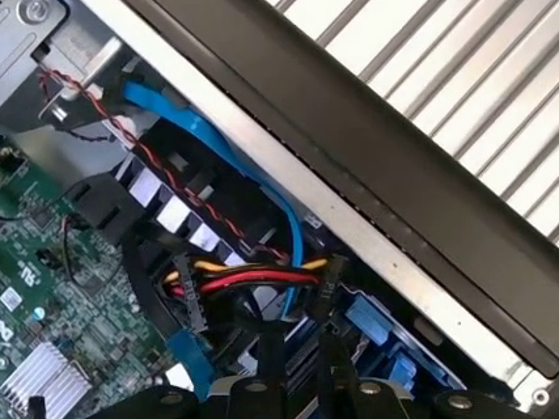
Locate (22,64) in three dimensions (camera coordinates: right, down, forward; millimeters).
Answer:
(-137, -77, 269)

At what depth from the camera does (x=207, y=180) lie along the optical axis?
0.243 metres

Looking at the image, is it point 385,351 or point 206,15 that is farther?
point 385,351

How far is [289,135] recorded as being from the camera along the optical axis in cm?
18.1

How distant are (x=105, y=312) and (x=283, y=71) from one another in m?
0.226

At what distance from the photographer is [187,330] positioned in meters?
0.162

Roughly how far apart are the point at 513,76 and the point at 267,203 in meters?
0.216

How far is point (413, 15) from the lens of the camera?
364mm

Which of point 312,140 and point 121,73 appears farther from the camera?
point 121,73

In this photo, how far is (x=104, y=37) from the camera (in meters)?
0.265

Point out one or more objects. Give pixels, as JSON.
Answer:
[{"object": "blue cable", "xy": [240, 157]}]

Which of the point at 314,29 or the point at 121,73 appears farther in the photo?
the point at 314,29

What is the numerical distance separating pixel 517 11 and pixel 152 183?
280 millimetres

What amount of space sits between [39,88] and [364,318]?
219 millimetres

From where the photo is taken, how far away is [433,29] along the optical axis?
36.2 cm

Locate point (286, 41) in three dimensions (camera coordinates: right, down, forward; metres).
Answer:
(0.002, -0.061, 0.185)

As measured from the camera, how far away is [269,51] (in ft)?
0.604

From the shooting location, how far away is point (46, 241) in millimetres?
345
